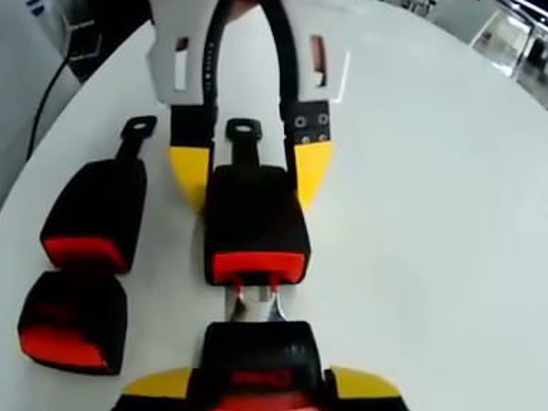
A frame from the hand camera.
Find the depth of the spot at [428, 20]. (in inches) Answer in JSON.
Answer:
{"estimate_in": 52}
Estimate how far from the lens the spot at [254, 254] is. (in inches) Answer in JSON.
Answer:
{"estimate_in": 5}
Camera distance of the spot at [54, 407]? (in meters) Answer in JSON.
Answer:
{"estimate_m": 0.09}
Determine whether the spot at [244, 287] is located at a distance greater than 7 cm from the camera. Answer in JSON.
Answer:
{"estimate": true}
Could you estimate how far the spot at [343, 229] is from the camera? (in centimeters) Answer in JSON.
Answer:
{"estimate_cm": 19}
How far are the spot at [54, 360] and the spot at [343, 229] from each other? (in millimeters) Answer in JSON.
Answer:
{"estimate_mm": 176}
